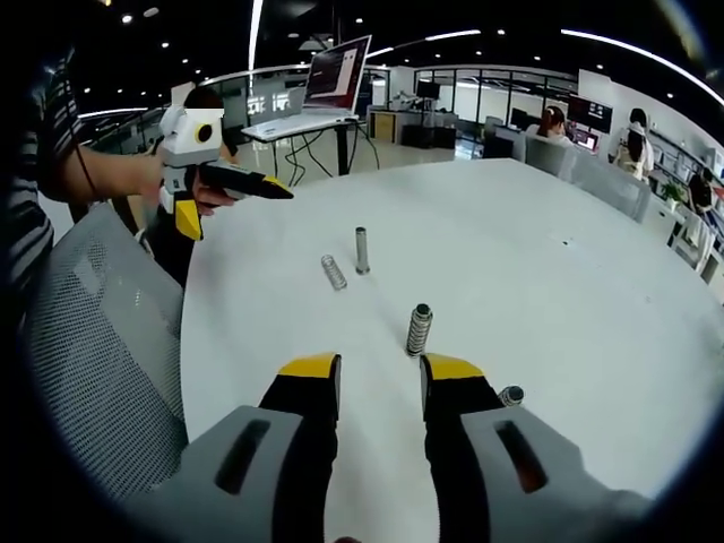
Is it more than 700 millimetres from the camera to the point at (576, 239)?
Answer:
no
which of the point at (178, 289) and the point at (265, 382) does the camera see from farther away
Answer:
the point at (178, 289)
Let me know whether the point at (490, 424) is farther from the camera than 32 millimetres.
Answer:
yes
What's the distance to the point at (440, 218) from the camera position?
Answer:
435 millimetres
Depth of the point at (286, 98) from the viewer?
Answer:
4157 millimetres
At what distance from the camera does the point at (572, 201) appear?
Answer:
618 millimetres
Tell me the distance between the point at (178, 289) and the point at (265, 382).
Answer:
218 millimetres
